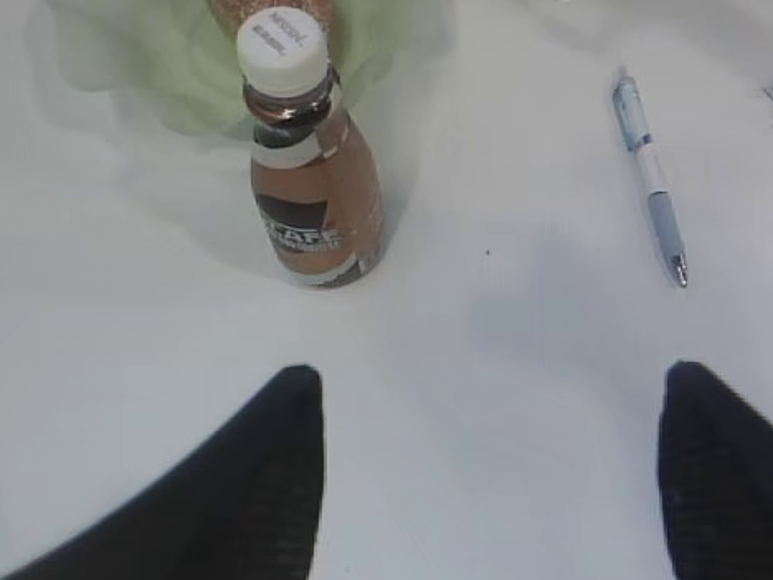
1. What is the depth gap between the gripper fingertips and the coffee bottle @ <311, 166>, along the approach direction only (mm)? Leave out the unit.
221
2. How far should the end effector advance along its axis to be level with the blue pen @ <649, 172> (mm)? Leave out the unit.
336
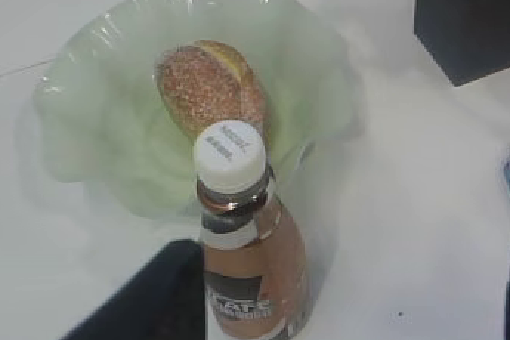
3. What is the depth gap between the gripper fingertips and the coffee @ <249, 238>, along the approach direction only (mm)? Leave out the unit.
206
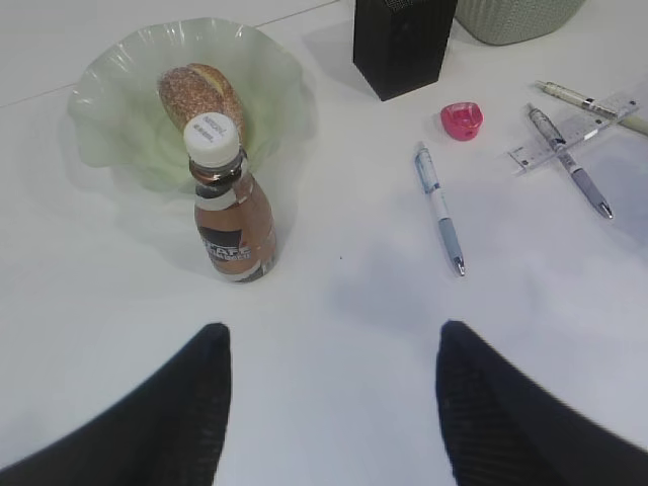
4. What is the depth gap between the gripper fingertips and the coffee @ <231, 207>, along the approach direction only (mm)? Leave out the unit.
220
